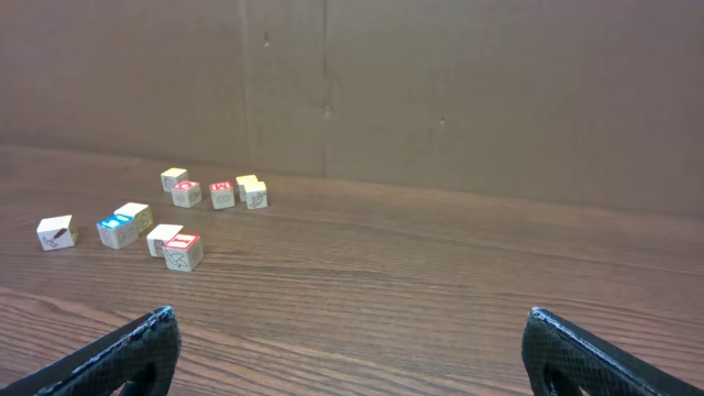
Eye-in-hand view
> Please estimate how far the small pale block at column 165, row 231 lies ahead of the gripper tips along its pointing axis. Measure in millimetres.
about 293 millimetres
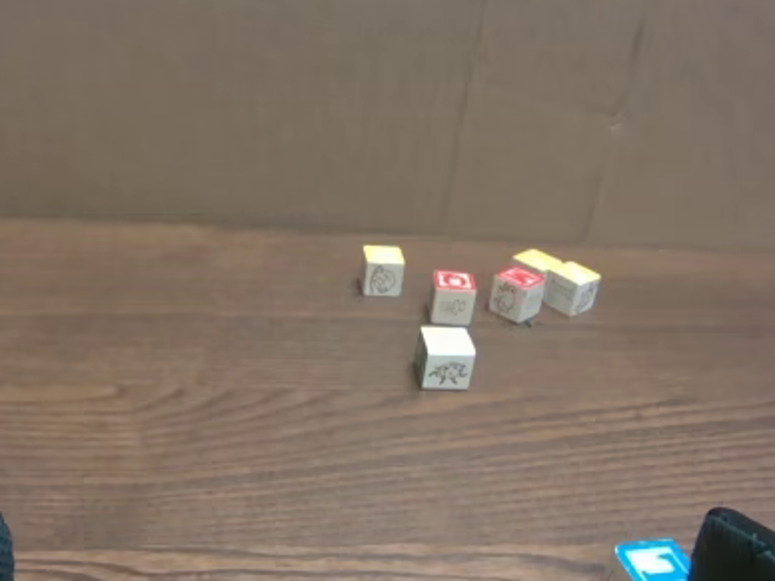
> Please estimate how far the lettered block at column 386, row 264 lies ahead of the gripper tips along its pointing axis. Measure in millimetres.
about 398 millimetres
